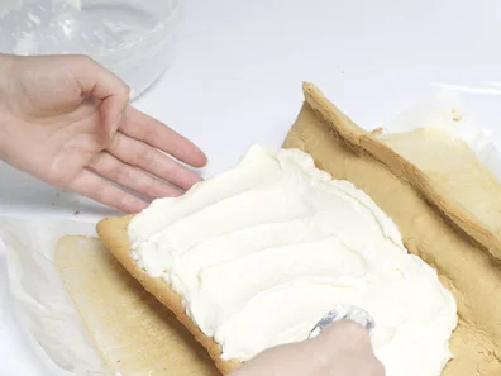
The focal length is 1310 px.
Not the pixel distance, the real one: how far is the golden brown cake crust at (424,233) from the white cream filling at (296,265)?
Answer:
10.1 cm
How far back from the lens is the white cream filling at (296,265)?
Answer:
91.4 cm
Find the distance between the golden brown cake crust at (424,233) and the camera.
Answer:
95.2 cm
